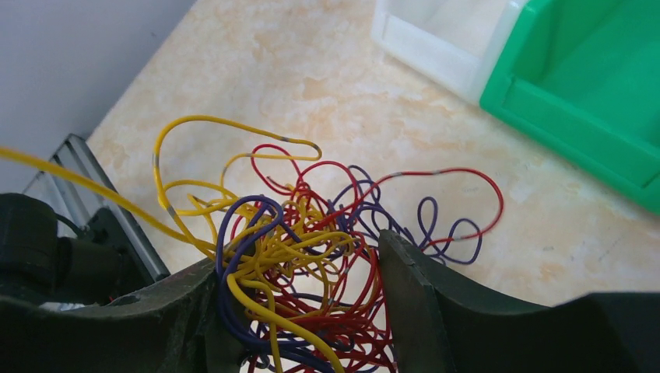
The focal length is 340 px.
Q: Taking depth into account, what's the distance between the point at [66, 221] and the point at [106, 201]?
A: 5.1 centimeters.
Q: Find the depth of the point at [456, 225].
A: 24.2 centimeters.
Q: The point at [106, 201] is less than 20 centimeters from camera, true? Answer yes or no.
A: No.
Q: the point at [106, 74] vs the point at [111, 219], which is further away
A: The point at [106, 74].
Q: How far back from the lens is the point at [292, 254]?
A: 13.3 centimeters.
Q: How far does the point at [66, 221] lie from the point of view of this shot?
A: 42.4 centimeters.
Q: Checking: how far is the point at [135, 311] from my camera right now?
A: 6.1 centimeters.
